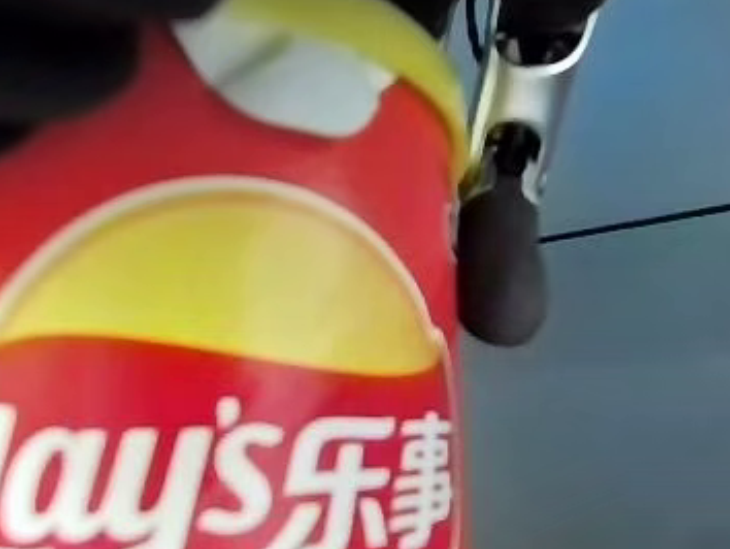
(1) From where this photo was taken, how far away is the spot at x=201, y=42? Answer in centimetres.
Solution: ~5.8 cm
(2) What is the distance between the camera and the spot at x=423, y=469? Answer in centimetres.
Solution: ~6.3 cm
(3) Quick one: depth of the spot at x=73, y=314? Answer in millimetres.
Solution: ~53 mm
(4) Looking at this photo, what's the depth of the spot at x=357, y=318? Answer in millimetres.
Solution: ~60 mm
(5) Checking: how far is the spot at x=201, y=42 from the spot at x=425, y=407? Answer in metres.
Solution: ~0.040 m
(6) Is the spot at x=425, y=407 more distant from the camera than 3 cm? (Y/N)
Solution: Y
